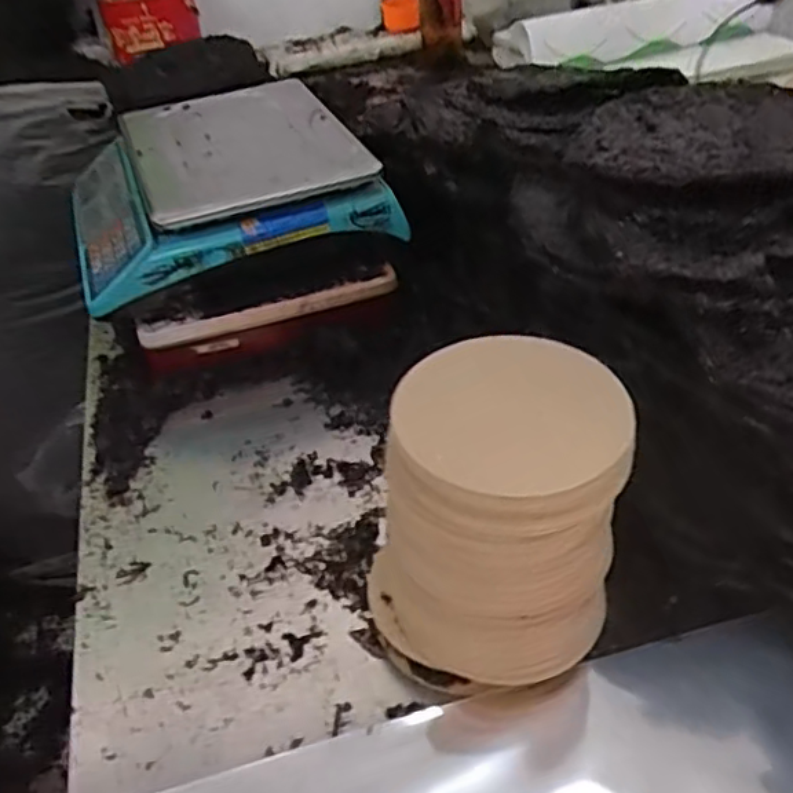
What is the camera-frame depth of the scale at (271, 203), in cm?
87.7
